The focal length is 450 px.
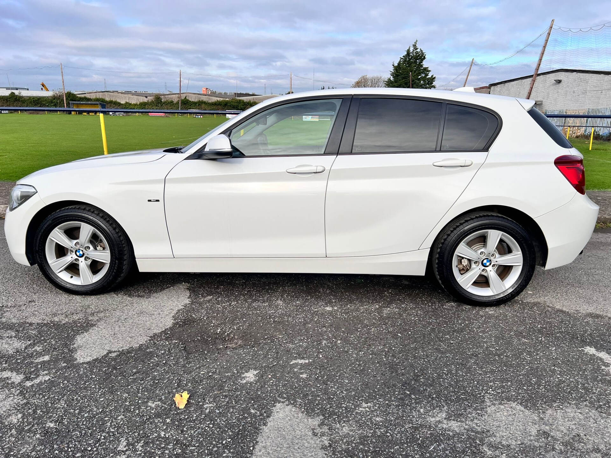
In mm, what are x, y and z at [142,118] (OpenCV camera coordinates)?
(-17405, -11813, 48375)

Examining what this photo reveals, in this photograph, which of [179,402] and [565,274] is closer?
[179,402]

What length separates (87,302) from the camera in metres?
3.67

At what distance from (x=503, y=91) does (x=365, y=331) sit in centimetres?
5336

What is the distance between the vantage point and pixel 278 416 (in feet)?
7.43

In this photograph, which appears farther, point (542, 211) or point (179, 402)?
point (542, 211)

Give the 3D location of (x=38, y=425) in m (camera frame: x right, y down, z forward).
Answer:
(-1.27, 0.94, 2.17)

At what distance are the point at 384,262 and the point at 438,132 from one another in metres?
1.09

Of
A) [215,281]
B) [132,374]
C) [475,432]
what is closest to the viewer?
[475,432]

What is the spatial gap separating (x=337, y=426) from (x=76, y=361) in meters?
1.65

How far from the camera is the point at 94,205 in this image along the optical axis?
11.8 ft

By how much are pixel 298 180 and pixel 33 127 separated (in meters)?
28.7

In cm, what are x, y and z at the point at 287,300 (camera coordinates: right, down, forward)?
(-15, 58, 372)

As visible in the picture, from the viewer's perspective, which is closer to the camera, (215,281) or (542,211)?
(542,211)

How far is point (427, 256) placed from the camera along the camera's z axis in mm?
3562

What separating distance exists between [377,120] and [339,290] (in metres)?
1.47

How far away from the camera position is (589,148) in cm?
1794

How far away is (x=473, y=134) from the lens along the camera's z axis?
3.49 m

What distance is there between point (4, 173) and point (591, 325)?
1128cm

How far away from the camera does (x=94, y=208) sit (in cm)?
363

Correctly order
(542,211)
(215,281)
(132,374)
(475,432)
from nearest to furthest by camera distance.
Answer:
1. (475,432)
2. (132,374)
3. (542,211)
4. (215,281)

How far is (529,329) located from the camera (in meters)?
3.24

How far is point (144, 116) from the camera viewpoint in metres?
54.1
